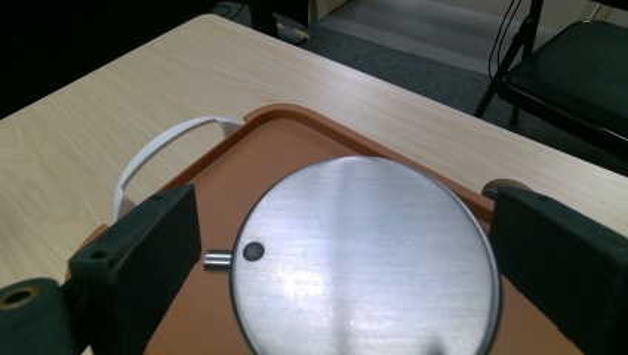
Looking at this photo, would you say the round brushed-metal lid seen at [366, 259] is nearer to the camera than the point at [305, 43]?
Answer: Yes
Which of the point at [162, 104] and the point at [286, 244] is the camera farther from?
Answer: The point at [162, 104]
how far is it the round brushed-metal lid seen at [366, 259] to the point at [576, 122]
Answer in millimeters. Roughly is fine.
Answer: 842 mm
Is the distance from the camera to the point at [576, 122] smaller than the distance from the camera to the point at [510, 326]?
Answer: No
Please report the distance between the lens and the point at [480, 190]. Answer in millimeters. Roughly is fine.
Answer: 303 mm
